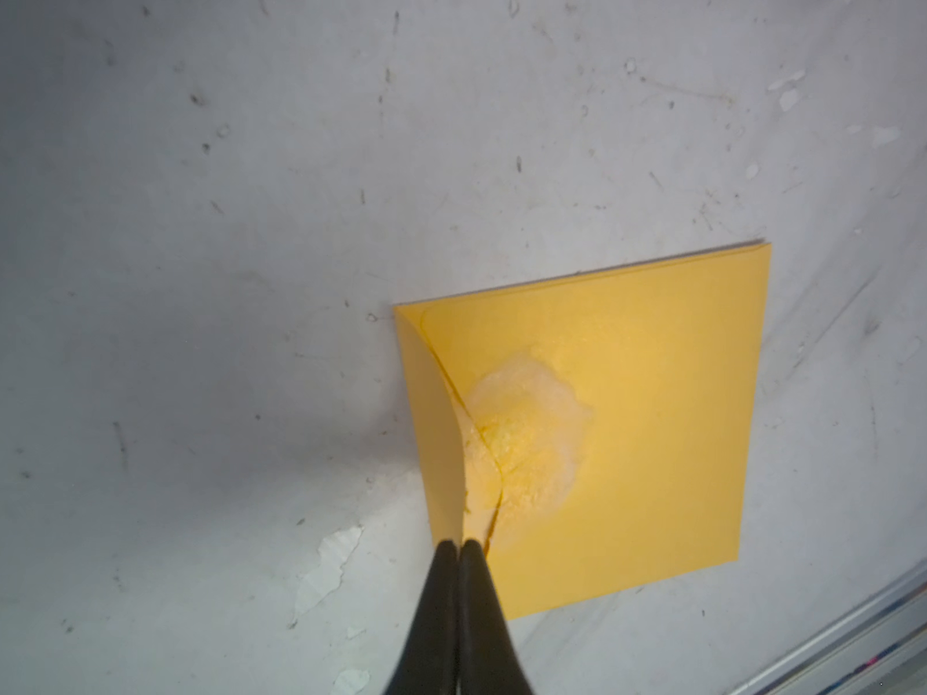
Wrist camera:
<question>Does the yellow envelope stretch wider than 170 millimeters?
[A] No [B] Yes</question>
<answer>A</answer>
